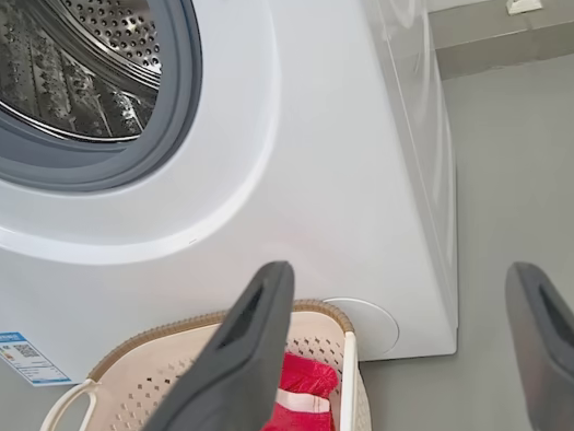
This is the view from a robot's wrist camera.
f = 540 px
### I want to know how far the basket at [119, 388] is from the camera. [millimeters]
Its depth is about 587 mm.

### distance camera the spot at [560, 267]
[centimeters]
Its depth is about 61.2 cm.

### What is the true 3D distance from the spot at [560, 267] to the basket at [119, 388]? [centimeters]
About 50.7 cm apart.

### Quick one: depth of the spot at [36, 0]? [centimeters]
The depth is 74.2 cm.

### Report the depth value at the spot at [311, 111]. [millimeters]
The depth is 408 mm.

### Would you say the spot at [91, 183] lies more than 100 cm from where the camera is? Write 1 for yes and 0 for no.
0

